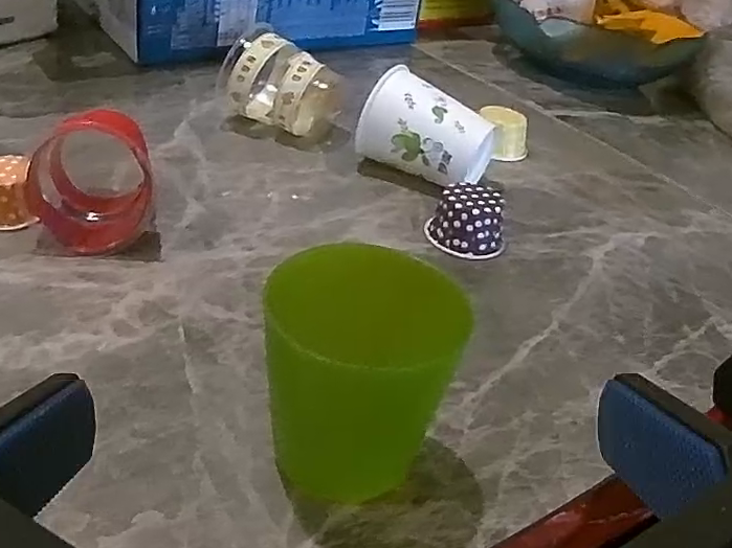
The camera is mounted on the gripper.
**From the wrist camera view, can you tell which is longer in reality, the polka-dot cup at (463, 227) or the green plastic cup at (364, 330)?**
The green plastic cup

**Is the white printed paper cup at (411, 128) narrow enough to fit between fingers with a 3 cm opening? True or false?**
False

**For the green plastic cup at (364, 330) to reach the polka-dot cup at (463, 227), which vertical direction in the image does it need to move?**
Up

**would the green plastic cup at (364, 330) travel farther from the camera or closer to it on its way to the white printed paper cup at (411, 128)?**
Farther

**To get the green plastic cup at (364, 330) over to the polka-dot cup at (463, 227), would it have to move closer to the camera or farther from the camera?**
Farther

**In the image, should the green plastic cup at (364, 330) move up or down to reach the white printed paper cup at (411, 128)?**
Up

